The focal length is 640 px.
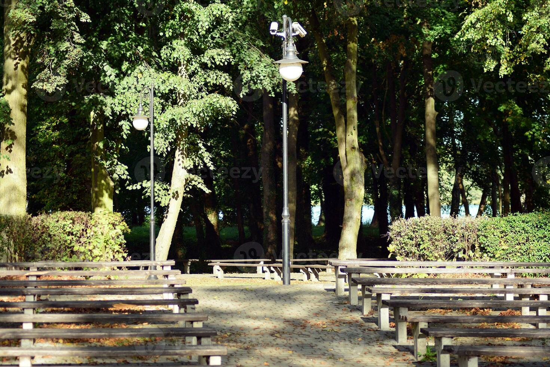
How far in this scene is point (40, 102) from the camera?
72.3ft

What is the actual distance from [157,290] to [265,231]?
20.0 metres

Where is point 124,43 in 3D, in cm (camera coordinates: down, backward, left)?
(-407, -1872, 437)

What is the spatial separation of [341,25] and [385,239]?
1430cm

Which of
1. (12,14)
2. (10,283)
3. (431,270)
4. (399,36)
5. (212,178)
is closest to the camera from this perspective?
(10,283)

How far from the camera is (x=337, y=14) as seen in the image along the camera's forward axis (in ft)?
73.1

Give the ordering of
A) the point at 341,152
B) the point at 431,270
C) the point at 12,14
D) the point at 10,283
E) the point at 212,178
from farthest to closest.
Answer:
1. the point at 212,178
2. the point at 341,152
3. the point at 12,14
4. the point at 431,270
5. the point at 10,283

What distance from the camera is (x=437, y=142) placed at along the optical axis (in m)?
35.4

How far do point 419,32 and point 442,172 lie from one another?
20755mm

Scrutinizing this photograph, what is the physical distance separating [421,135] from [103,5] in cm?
2008

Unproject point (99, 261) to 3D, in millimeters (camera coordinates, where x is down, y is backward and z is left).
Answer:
(1895, -15711, 4278)

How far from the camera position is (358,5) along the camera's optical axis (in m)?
20.8

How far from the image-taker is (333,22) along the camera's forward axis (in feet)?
76.2

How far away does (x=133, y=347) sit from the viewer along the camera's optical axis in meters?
7.05

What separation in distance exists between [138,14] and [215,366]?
53.2ft

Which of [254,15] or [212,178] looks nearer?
[254,15]

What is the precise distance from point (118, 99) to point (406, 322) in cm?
1181

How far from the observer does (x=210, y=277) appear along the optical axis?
76.2ft

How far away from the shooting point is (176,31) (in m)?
20.1

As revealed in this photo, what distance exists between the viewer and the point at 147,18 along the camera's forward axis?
813 inches

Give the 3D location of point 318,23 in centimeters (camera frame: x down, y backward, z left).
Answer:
(-559, -2255, -151)

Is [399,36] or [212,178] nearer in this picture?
[399,36]

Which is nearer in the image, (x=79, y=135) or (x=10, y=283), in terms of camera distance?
(x=10, y=283)
